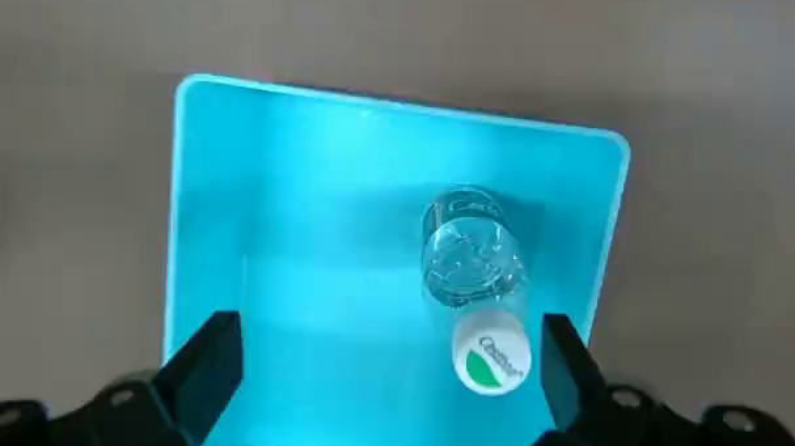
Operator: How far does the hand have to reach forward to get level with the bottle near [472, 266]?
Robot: 11.7 cm
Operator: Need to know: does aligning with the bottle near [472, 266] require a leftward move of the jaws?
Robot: No
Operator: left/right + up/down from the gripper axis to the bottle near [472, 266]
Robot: Right: 3.4 cm / down: 2.4 cm
